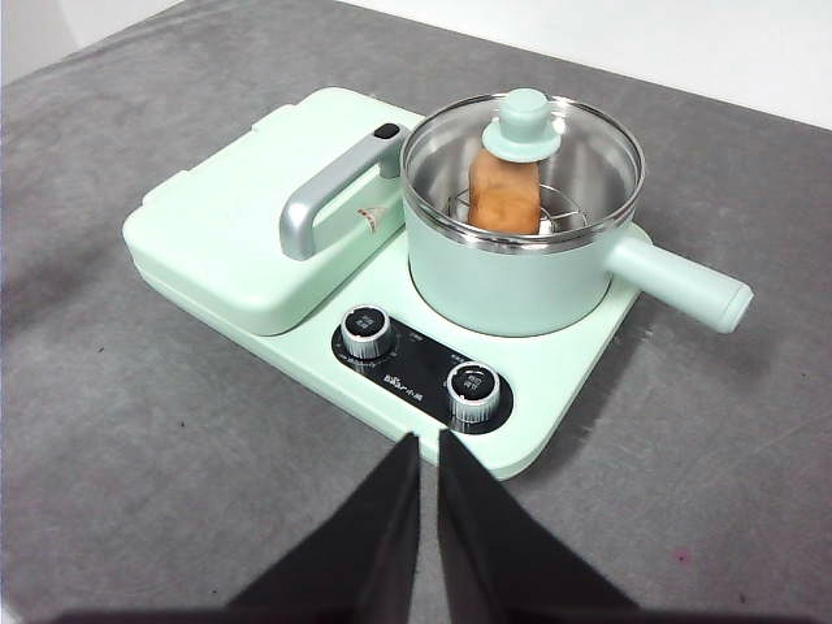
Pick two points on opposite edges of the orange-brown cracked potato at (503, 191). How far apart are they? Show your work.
True size ≈ 4.6 cm
Endpoints: (469, 190), (538, 192)
Apparent size = √((538 − 469)² + (192 − 190)²) = 69 px
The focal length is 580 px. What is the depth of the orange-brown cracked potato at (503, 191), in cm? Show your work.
Depth = focal length × true size ÷ apparent size = 580 × 4.6 ÷ 69 = 38.7 cm
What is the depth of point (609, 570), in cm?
35.6
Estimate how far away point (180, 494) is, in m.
0.396
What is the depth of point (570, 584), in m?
0.070
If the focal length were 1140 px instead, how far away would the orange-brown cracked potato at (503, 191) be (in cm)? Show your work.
Depth = focal length × true size ÷ apparent size = 1140 × 4.6 ÷ 69 = 76.0 cm
